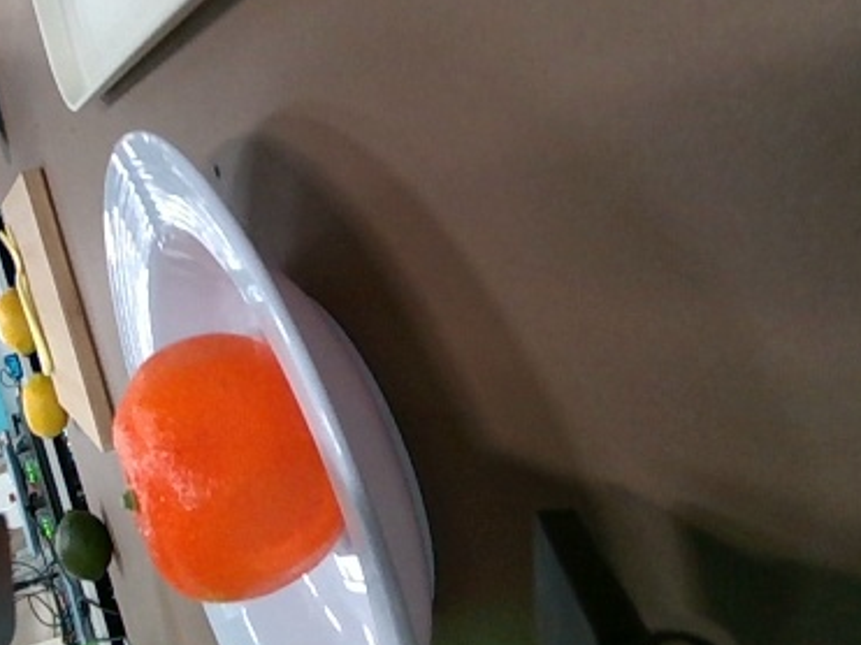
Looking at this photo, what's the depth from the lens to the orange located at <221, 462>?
21.2 centimeters.

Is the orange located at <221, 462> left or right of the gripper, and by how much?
My estimate is 1.5 centimeters to the left.

